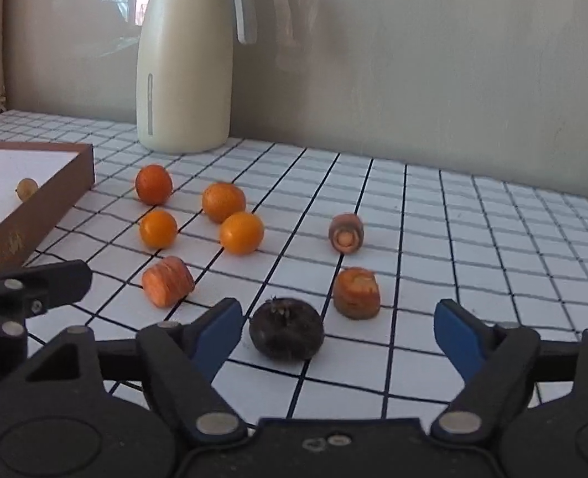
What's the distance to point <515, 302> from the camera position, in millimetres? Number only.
292
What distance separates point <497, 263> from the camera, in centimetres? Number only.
34.3
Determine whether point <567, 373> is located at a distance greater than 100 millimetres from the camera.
No.
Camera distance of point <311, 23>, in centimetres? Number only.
53.5
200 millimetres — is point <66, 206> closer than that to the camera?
No.
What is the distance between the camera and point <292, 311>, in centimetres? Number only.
23.8
